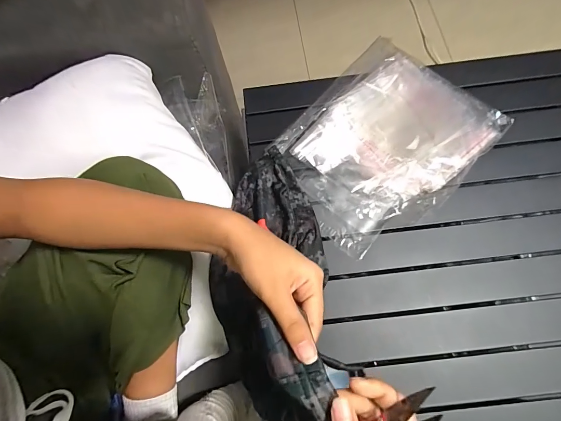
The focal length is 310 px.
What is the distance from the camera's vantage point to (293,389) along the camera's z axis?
0.22 metres

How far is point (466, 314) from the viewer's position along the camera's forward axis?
16.67 inches

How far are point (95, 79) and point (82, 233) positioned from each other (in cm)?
25.5

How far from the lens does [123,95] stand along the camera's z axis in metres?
0.42

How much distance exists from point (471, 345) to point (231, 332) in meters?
0.32

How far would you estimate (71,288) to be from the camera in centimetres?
36.8

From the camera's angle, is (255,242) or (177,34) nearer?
(255,242)

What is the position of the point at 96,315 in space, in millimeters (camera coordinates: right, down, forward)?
(-221, 126, 372)

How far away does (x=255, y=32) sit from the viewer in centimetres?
143.7

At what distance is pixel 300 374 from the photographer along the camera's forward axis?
0.22 metres

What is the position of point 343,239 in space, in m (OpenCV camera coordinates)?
(0.093, 0.044, 0.462)

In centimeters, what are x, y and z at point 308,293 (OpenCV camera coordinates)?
(2.2, 6.5, 24.4)

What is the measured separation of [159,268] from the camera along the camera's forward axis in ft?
1.18

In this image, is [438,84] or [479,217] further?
[438,84]

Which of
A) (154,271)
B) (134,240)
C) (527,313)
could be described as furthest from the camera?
(527,313)

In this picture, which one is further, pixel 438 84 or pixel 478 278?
pixel 438 84

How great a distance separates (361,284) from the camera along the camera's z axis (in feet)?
1.45

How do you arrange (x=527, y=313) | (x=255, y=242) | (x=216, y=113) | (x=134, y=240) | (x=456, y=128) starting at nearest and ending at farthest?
(x=255, y=242) < (x=134, y=240) < (x=527, y=313) < (x=456, y=128) < (x=216, y=113)

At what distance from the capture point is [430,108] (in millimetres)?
499

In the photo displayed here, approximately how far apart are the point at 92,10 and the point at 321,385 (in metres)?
0.56

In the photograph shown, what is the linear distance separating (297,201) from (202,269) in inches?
6.79

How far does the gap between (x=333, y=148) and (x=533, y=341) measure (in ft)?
1.24

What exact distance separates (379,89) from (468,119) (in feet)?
0.49
